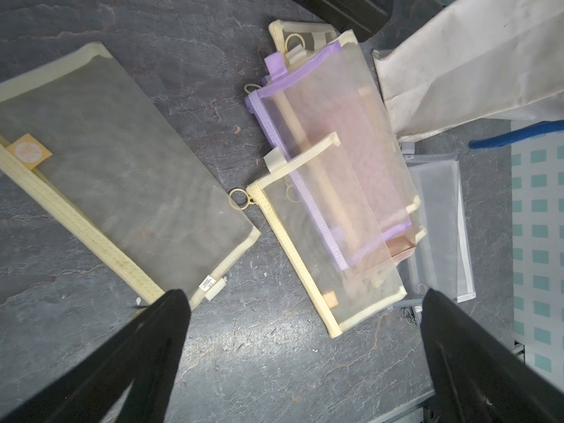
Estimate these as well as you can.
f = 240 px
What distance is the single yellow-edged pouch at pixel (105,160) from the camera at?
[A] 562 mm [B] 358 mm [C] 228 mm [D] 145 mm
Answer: [C] 228 mm
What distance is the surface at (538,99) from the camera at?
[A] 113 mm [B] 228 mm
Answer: [B] 228 mm
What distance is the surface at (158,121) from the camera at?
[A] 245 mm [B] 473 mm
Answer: [A] 245 mm
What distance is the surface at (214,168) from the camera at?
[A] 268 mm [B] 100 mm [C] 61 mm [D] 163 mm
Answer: [A] 268 mm
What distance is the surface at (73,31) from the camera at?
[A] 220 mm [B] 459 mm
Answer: [A] 220 mm
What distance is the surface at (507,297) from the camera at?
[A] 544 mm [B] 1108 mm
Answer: [A] 544 mm
